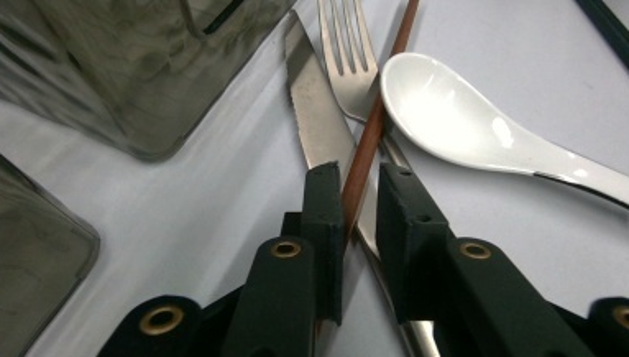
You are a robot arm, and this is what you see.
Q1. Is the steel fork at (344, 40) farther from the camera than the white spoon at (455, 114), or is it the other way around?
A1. The steel fork

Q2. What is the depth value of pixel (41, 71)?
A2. 10.5 cm

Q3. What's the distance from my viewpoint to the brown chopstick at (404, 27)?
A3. 17.2 cm

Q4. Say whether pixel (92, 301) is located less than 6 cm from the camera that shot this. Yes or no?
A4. No

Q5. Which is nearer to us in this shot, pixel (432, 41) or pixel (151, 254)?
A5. Pixel (151, 254)

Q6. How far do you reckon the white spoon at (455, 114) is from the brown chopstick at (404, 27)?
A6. 6.2 cm

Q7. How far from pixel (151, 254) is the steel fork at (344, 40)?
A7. 11.9 cm

